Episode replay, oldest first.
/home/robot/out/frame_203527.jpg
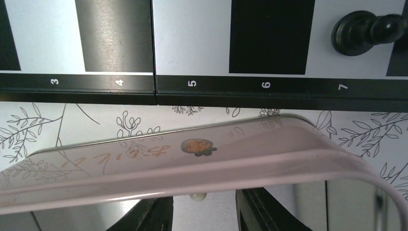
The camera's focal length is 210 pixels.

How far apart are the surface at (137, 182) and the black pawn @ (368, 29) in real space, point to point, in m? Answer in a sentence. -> The direct distance between the surface at (137, 182) and the black pawn @ (368, 29) works out to 0.090 m.
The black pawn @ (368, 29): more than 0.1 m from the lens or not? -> No
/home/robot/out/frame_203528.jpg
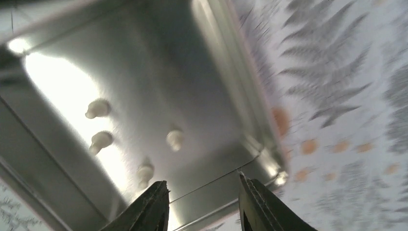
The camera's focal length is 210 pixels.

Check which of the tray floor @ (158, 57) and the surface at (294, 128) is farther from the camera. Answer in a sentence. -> When the tray floor @ (158, 57) and the surface at (294, 128) are compared by camera distance, the farther is the surface at (294, 128).
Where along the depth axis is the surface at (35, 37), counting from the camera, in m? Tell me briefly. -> The surface at (35, 37) is at a depth of 0.159 m.
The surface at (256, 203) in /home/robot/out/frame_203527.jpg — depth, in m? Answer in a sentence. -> The surface at (256, 203) in /home/robot/out/frame_203527.jpg has a depth from the camera of 0.071 m.
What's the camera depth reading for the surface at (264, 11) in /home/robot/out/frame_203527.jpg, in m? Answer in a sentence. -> Measured from the camera, the surface at (264, 11) in /home/robot/out/frame_203527.jpg is 0.081 m away.
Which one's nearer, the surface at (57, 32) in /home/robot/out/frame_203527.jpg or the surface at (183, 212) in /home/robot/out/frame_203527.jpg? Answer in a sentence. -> Measured from the camera, the closer of the surface at (57, 32) in /home/robot/out/frame_203527.jpg and the surface at (183, 212) in /home/robot/out/frame_203527.jpg is the surface at (57, 32) in /home/robot/out/frame_203527.jpg.
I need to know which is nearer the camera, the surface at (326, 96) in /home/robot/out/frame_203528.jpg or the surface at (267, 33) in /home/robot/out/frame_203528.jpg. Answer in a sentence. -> Measured from the camera, the closer of the surface at (326, 96) in /home/robot/out/frame_203528.jpg and the surface at (267, 33) in /home/robot/out/frame_203528.jpg is the surface at (267, 33) in /home/robot/out/frame_203528.jpg.
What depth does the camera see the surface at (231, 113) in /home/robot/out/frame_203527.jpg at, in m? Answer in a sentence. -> The surface at (231, 113) in /home/robot/out/frame_203527.jpg appears at a camera distance of 0.109 m.
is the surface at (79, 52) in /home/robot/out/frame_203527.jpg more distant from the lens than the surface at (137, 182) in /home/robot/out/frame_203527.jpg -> Yes
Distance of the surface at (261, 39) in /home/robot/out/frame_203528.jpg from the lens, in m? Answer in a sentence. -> The distance between the lens and the surface at (261, 39) in /home/robot/out/frame_203528.jpg is 0.192 m.
